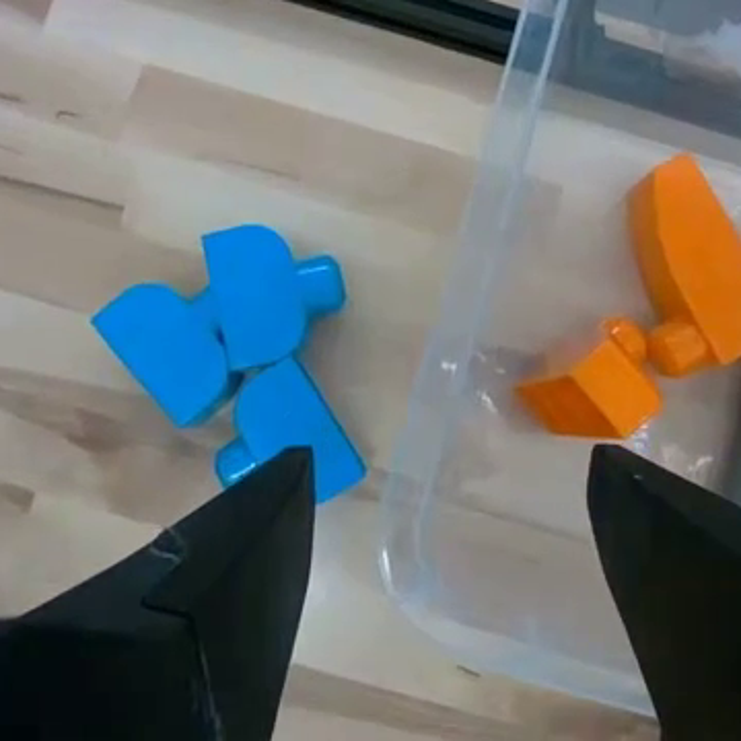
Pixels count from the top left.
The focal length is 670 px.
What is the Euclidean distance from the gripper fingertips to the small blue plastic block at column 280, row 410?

20.0 centimeters.

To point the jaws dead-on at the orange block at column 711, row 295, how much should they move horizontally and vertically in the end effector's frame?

Right 13.0 centimeters, down 2.2 centimeters.

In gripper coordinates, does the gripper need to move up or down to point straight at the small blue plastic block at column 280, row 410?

Down.

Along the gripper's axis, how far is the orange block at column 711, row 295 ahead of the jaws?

20.4 centimeters.

